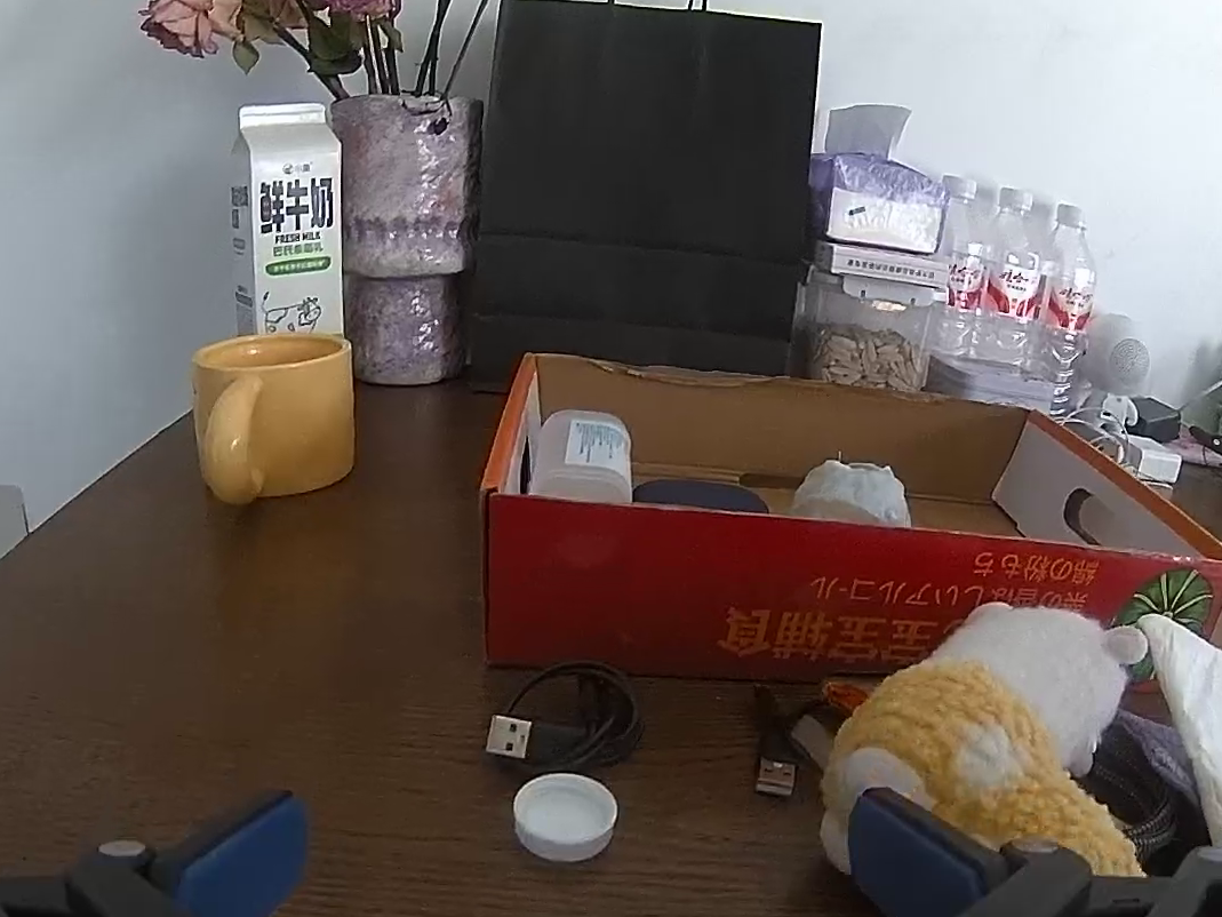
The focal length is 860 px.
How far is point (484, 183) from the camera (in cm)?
60.8
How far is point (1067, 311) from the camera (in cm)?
68.2
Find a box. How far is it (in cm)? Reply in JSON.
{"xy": [1025, 517], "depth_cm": 48.0}
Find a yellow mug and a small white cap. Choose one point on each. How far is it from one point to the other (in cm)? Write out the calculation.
Yellow mug: pixel (276, 398), depth ≈ 42.9 cm
Small white cap: pixel (561, 811), depth ≈ 24.5 cm
Gap in the image plane ≈ 22.8 cm
Depth gap = 42.9 − 24.5 = 18.4 cm
Total distance = √(gap in the image plane² + depth gap²) = √(22.8² + 18.4²) = 29.3 cm
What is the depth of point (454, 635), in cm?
34.3
